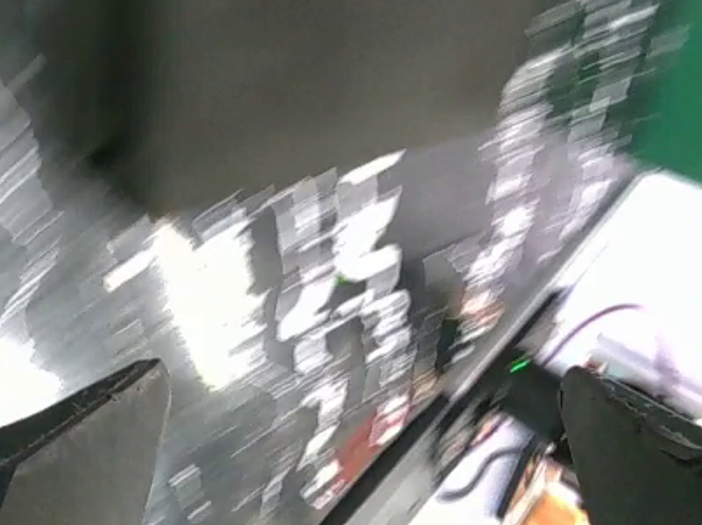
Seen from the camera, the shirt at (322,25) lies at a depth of 18.8 centimetres.
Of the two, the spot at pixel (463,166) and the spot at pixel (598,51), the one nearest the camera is the spot at pixel (463,166).
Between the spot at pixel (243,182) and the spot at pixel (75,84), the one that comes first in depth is the spot at pixel (75,84).
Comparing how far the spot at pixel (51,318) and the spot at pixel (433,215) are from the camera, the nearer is the spot at pixel (51,318).
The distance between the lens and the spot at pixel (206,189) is 18.3 centimetres.
